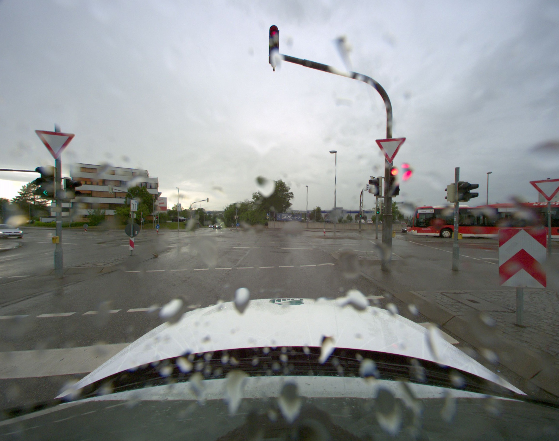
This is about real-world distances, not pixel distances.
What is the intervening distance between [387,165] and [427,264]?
387cm

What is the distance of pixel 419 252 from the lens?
10.4 m

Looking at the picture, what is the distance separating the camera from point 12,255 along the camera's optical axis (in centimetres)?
1097

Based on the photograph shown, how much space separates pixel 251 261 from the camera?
7793 mm

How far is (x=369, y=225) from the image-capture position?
33249 millimetres

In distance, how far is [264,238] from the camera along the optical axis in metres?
19.0

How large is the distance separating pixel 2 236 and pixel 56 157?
26.5 m

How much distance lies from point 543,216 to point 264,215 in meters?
45.8

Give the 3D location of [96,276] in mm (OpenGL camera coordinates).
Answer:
(-5315, -1611, -5955)

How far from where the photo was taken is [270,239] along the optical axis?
59.8 feet

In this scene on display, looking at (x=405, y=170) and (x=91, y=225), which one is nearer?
(x=405, y=170)

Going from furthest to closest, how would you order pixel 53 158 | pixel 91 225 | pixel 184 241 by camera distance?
pixel 91 225
pixel 184 241
pixel 53 158

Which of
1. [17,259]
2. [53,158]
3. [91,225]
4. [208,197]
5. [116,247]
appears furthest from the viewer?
[91,225]

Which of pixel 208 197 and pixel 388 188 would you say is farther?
pixel 208 197

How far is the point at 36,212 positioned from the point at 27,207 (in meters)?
3.91

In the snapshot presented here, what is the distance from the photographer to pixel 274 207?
48.0 m

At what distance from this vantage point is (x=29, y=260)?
927 cm

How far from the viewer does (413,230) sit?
19.9 metres

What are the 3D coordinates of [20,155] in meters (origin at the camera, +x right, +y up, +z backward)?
(-6.79, 1.64, -5.39)

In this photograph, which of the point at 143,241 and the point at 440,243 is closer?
the point at 440,243

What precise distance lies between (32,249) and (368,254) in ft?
64.5

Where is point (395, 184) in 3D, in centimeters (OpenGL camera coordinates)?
(327, 100, -609)

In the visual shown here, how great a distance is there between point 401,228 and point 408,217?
1099 cm
